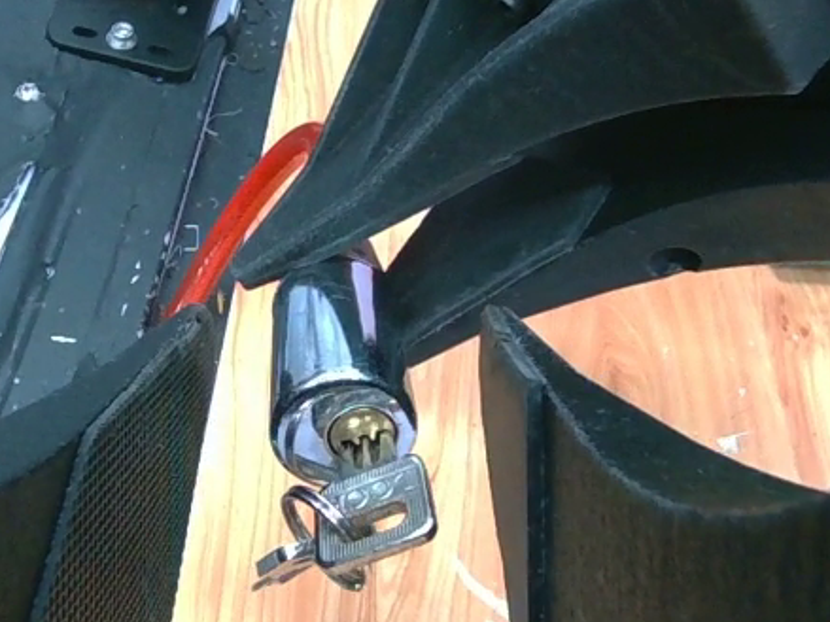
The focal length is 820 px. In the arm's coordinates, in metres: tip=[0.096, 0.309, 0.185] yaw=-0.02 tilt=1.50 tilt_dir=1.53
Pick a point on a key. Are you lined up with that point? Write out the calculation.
Key: pixel (384, 492)
Going straight down, the gripper lands at: (347, 328)
Gap right in the image ≈ 0.004 m
Gap up in the image ≈ -0.033 m
Image right, in the arm's axes = (cos(yaw), sin(yaw)) = (cos(-0.02), sin(-0.02)) = (1.000, -0.020)
Image up, in the arm's axes = (-sin(yaw), cos(yaw)) = (0.020, 1.000)
Move = gap right · image right + gap up · image up = 0.004 · (1.000, -0.020) + (-0.033) · (0.020, 1.000) = (0.003, -0.033) m
Goal = tip + move = (0.096, 0.309) + (0.003, -0.033) = (0.099, 0.276) m
Distance to move = √(0.003² + (-0.033)²) = 0.033 m
Lined up (within 0.02 m)? 0.033 ≥ 0.02, so no
